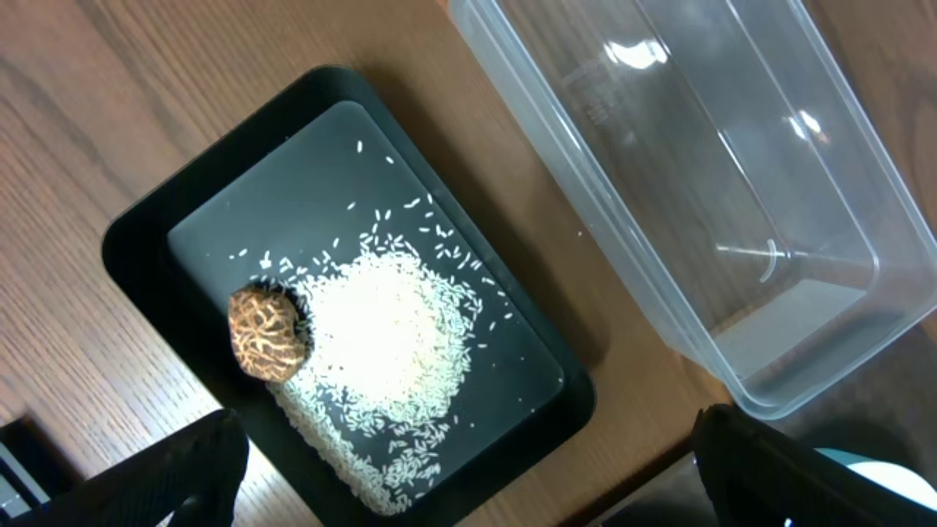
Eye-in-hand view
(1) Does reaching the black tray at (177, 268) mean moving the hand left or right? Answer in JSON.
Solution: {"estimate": "left"}
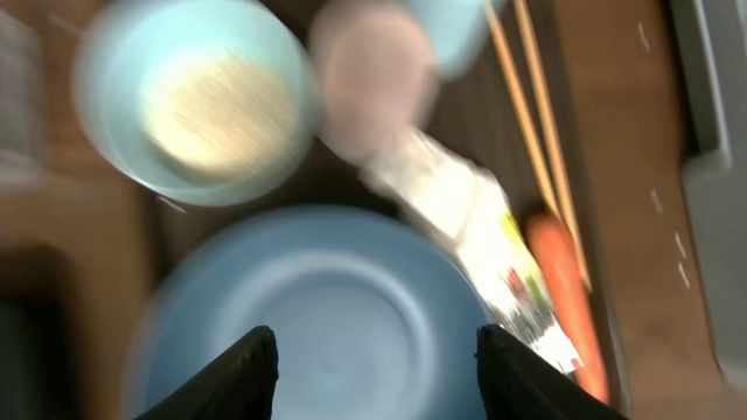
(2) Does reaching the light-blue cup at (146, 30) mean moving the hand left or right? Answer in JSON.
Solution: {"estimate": "left"}
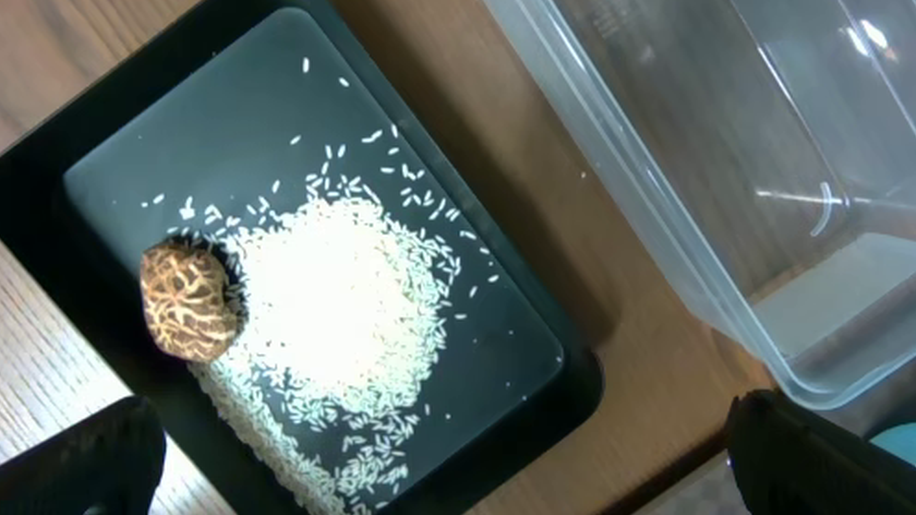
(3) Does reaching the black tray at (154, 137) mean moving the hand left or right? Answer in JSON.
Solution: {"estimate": "left"}
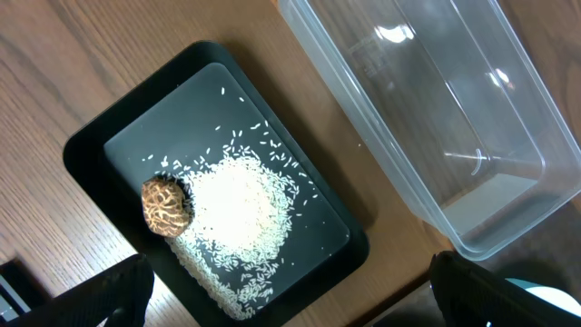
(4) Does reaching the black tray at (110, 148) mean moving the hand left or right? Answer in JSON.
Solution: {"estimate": "left"}
